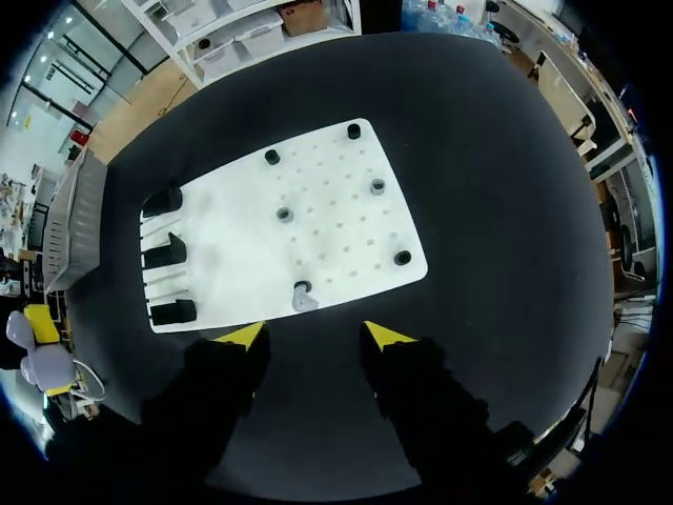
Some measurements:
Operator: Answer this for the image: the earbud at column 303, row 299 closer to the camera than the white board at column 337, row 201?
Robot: yes
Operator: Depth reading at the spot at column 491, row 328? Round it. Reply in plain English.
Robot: Looking through the camera, the spot at column 491, row 328 is about 0.15 m away.
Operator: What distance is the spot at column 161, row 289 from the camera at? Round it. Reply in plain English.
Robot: Measured from the camera, the spot at column 161, row 289 is 0.20 m away.
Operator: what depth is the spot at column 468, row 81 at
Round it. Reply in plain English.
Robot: The spot at column 468, row 81 is at a depth of 0.19 m.
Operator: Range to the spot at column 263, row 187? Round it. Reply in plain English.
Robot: The camera sees the spot at column 263, row 187 at a depth of 0.20 m.
